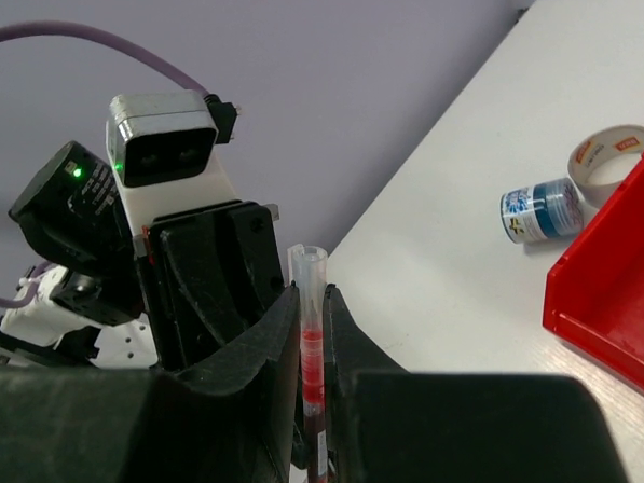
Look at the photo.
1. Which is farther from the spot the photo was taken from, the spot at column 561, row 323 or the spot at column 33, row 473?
the spot at column 561, row 323
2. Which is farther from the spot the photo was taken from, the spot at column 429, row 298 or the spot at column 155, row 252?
the spot at column 429, row 298
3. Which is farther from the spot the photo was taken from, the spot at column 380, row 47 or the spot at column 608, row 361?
the spot at column 380, row 47
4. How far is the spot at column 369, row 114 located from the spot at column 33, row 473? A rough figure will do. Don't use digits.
eight hundred nine millimetres
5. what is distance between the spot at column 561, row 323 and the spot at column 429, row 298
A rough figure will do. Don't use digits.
one hundred ninety-nine millimetres
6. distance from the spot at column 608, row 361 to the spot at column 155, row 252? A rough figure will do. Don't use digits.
three hundred eighty-one millimetres
